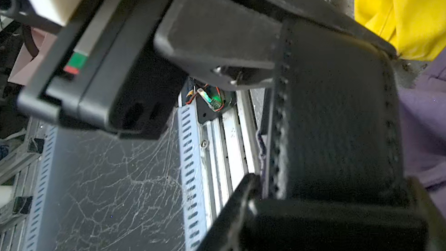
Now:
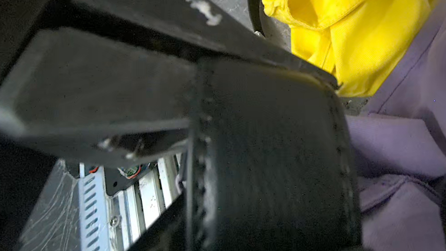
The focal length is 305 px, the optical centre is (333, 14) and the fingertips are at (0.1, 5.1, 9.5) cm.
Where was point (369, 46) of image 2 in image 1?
[431, 11]
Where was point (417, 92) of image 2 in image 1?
out of view
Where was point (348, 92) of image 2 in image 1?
[407, 55]
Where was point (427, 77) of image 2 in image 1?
out of view
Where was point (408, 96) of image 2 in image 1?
out of view
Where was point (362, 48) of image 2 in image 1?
[424, 12]
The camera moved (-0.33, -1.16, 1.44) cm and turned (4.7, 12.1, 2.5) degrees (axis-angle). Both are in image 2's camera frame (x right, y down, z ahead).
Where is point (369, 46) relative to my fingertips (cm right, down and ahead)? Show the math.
In image 1: (431, 11)
Lens distortion: small, but non-square pixels can throw off triangulation
Depth: about 34.7 cm
Right of the camera: about 4.0 cm
Down from the camera: about 3.3 cm
Offset = (right, down, depth) - fingertips = (4.0, 3.3, 34.7) - (0.1, 5.1, 9.5) = (3.9, -1.8, 25.2) cm
If I closed now, would that point be between the fingertips? no
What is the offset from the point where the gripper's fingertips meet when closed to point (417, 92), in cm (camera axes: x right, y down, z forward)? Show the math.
In image 1: out of view, so can't triangulate
Depth: about 33.3 cm
Right of the camera: about 9.2 cm
Down from the camera: about 7.9 cm
Offset = (right, down, depth) - fingertips = (9.2, 7.9, 33.3) - (0.1, 5.1, 9.5) = (9.1, 2.8, 23.8) cm
If I closed now, would that point be between the fingertips? no
